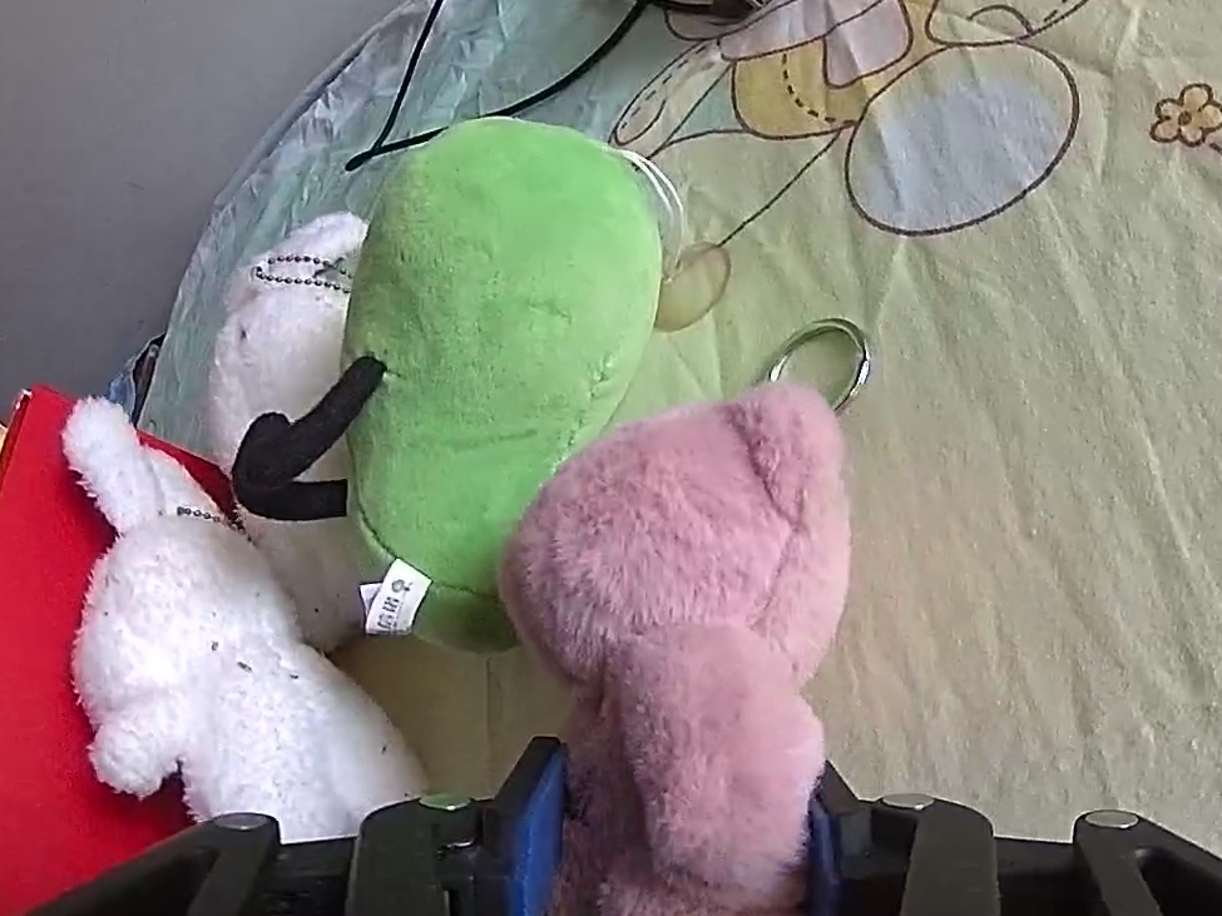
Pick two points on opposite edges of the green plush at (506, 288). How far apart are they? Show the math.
True span ≈ 11.1 cm
Opposite edges: (393, 561), (572, 130)
Apparent span = √((572 - 393)² + (561 - 130)²) = 467 px
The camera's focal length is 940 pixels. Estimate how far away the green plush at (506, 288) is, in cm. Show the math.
Distance = focal length × true span / apparent span = 940 × 11.1 / 467 = 22.3 cm
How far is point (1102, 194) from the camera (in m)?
0.177
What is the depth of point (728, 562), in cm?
13.9
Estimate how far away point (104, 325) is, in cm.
84.0
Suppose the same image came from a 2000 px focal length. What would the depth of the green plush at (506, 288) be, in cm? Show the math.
Distance = focal length × true span / apparent span = 2000 × 11.1 / 467 = 47.5 cm
